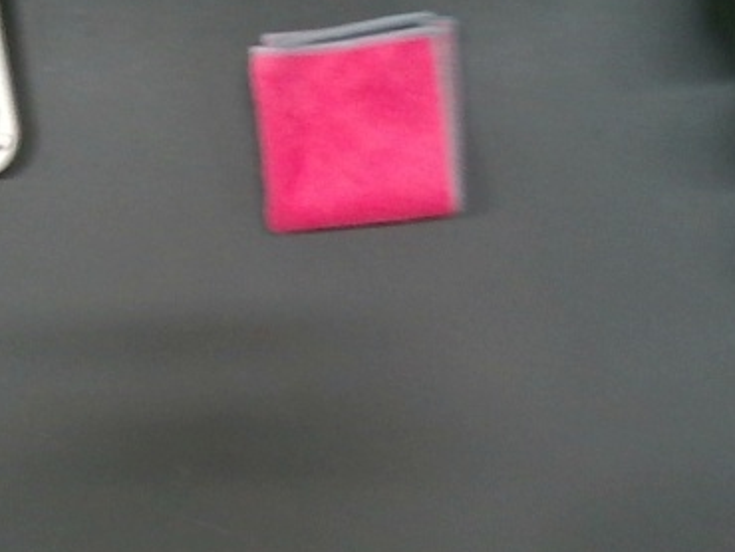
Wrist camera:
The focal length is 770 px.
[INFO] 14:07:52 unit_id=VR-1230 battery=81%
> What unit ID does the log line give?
VR-1230
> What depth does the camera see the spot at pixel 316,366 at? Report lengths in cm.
52.5
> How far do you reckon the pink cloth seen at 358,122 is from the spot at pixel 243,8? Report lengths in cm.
10.2
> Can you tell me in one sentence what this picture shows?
A folded bright pink cloth with grey edging lies on a dark grey surface, with part of a pale object at the left edge.
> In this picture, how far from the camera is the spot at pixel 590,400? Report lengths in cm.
51.5
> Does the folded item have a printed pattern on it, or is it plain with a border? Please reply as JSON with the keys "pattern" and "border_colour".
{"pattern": "plain", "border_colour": "grey"}
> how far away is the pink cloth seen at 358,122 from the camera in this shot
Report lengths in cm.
47.7
